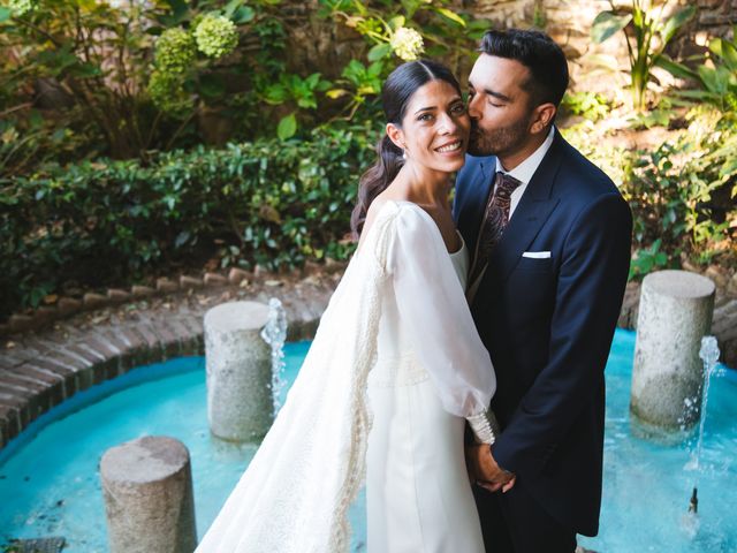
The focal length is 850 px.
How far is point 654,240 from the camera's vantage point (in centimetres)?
588

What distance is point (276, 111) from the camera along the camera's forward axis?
6910mm

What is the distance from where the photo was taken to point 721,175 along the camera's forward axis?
18.1 feet

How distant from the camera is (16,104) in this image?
264 inches

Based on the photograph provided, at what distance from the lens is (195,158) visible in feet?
18.8

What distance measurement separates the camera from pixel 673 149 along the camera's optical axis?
5.62m

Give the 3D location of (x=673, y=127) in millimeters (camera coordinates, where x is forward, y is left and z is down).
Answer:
(6824, -2443, -1196)

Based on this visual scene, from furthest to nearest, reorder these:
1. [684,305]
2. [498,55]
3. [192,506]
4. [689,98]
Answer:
[689,98]
[684,305]
[192,506]
[498,55]

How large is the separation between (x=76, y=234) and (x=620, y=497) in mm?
3647

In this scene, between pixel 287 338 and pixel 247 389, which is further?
pixel 287 338

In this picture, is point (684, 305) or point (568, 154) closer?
point (568, 154)

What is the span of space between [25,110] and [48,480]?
3.56 metres

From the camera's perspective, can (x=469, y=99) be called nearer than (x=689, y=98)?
Yes

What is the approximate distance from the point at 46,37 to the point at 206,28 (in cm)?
122

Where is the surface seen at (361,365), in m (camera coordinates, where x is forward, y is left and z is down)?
(2.24, 0.02, 0.23)

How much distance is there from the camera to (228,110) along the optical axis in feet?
22.2

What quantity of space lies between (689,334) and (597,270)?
2.40 m

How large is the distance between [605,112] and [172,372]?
165 inches

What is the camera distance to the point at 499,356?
2451 millimetres

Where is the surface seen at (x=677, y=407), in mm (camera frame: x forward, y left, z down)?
(4418, -1605, 679)

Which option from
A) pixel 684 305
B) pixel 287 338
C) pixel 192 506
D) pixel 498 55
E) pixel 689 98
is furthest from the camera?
pixel 689 98

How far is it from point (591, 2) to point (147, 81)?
372 centimetres

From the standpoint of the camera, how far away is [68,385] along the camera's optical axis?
15.5ft
